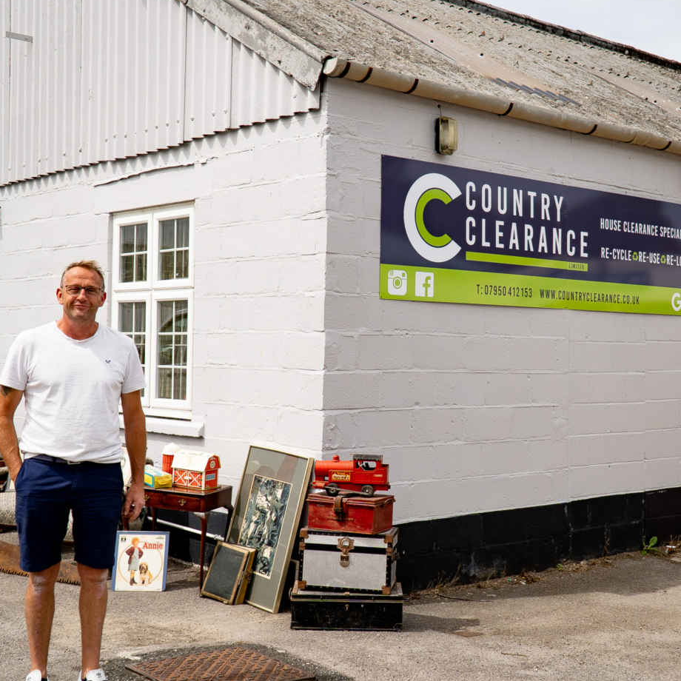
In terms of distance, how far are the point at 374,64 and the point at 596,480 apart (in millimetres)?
3880

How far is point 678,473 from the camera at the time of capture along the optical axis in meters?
9.11

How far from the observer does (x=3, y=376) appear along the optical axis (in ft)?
15.6

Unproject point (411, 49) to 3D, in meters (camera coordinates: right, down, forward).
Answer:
(0.57, -2.31, 8.03)

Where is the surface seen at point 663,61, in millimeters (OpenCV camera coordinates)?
(4314, -3731, 13529)

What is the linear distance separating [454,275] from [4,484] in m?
4.61

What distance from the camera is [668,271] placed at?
8.99 metres

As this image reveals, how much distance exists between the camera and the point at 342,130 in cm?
685

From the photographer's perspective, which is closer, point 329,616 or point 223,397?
point 329,616

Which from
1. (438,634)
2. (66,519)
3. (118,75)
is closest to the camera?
(66,519)

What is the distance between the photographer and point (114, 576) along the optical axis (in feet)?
23.5

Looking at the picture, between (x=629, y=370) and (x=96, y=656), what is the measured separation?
5.44 m

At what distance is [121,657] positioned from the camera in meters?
5.48

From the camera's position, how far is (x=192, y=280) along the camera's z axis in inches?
314

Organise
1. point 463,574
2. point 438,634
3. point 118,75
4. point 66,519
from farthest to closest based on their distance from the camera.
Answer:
1. point 118,75
2. point 463,574
3. point 438,634
4. point 66,519

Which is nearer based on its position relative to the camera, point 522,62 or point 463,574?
point 463,574

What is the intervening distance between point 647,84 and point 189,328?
6.49 m

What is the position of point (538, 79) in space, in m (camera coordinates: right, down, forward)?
(1.76, -2.32, 9.01)

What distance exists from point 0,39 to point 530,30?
6070 millimetres

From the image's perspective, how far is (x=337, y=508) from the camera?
20.8 ft

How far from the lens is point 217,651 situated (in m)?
5.64

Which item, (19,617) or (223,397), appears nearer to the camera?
(19,617)

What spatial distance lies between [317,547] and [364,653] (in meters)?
0.86
